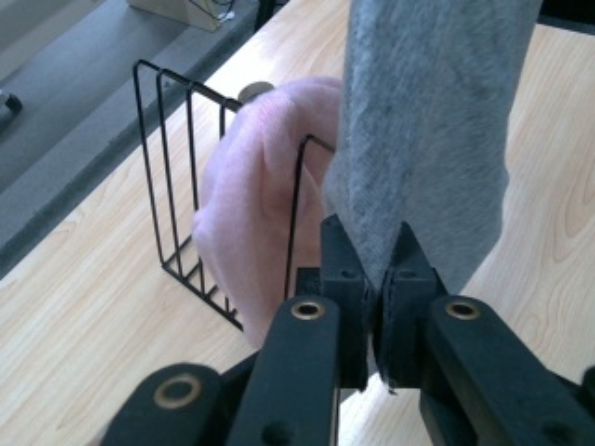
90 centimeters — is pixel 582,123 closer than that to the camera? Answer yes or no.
Yes
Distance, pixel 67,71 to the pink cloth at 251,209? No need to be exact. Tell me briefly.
Somewhere around 185 centimeters.
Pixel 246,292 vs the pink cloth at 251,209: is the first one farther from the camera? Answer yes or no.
Yes
